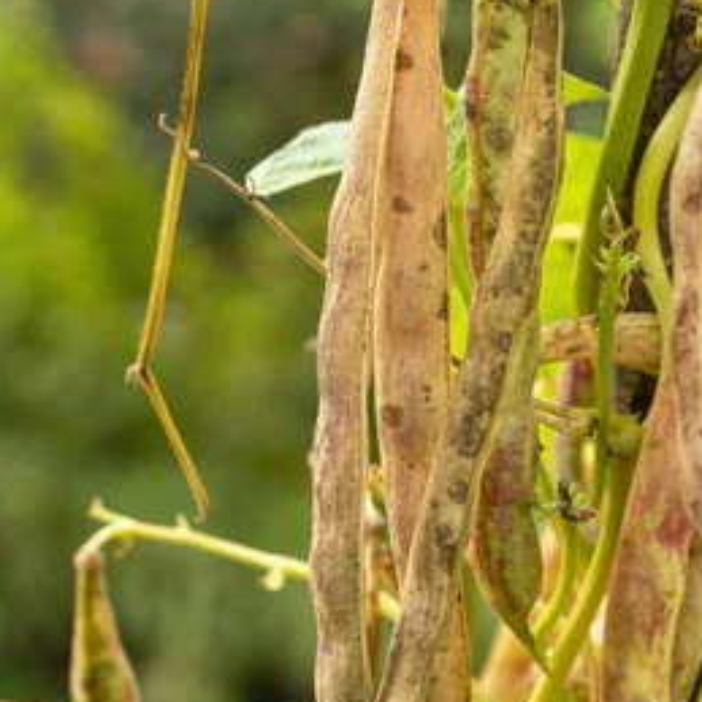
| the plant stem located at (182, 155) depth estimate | 19.1 inches. |
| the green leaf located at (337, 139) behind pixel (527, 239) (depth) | 5.1 inches. |
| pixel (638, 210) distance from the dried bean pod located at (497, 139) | 1.2 inches. |
